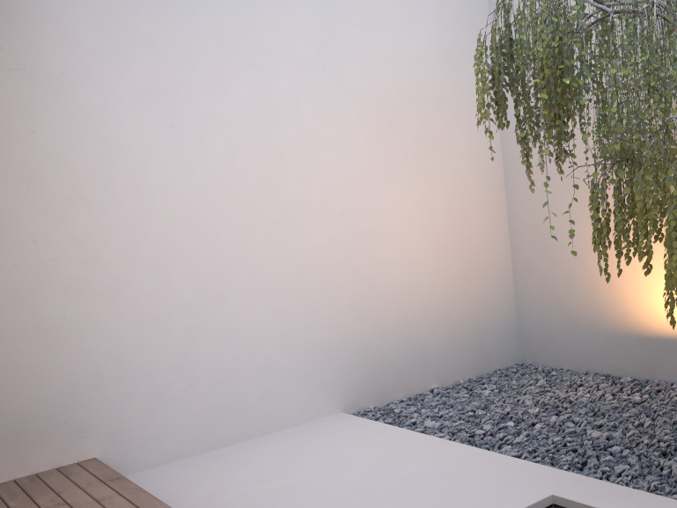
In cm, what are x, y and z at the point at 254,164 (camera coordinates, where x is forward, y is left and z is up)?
(458, 45, 50)

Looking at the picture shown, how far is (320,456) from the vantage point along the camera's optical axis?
394 cm

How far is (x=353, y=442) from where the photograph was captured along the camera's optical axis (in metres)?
4.09

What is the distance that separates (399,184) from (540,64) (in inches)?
88.1

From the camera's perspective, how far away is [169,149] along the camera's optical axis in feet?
14.4

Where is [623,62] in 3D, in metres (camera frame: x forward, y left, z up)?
(2.61, -1.01, 0.72)

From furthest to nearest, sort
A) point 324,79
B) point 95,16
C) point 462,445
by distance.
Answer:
point 324,79, point 95,16, point 462,445

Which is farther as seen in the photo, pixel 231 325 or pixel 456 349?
pixel 456 349

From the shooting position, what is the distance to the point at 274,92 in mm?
4638

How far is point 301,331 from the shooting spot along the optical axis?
4.68 m

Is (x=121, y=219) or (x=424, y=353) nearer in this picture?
(x=121, y=219)

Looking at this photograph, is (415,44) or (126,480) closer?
(126,480)

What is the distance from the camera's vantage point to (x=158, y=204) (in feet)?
14.3

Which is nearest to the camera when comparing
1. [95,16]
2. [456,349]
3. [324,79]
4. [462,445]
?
[462,445]

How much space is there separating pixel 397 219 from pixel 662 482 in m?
2.67

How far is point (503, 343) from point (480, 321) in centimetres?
28

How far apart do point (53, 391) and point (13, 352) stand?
25 cm

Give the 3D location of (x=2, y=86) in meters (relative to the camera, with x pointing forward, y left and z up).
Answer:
(4.06, 1.45, 0.74)

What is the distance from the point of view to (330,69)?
4802 millimetres

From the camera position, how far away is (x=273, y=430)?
4593mm

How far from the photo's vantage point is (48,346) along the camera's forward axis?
162 inches

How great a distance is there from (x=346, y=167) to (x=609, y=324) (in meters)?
1.97

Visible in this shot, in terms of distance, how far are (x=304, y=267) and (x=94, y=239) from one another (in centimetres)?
107
